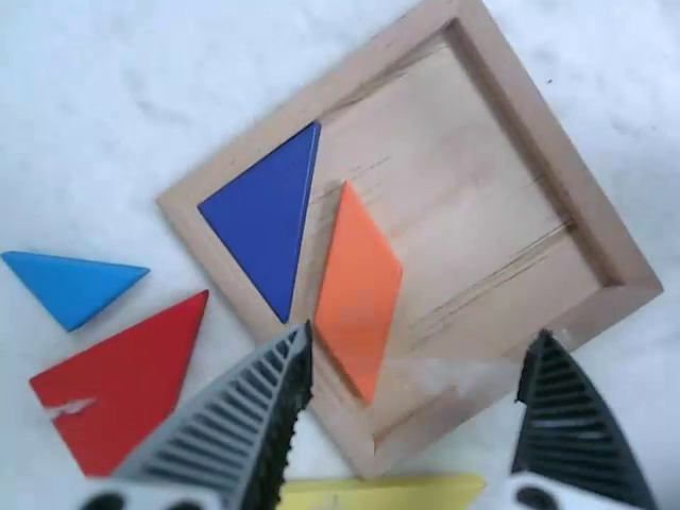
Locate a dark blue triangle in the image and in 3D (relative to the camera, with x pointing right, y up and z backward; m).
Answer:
[265, 223], at (-0.025, 0.011, -0.158)

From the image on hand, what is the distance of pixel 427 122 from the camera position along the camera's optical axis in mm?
160

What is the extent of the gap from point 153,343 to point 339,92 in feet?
0.342

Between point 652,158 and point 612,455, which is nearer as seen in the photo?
point 612,455

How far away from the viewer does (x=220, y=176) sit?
0.157 meters

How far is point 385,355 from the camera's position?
0.169 meters

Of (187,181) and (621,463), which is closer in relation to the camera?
(621,463)

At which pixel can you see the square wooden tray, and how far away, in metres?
(531, 129), 0.157 metres

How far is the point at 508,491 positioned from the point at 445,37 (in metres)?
0.135

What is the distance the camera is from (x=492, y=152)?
0.160 m

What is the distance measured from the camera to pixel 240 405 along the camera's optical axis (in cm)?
9.5

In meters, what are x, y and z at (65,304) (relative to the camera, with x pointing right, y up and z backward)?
(-0.093, -0.016, -0.163)

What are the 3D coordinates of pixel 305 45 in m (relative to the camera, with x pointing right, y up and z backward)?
(-0.011, 0.069, -0.159)

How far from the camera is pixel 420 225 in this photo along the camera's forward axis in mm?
164

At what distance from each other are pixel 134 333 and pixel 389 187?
0.325 feet

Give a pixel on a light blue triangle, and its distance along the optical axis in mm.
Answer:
(75, 284), 162 mm

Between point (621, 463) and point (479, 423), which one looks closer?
point (621, 463)

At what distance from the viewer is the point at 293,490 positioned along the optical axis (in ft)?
0.559

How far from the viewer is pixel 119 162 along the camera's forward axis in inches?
6.42

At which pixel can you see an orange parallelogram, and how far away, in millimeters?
[359,287], 164 millimeters

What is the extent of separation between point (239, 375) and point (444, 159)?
0.100m

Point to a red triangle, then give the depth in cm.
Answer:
(121, 388), 16.4 cm
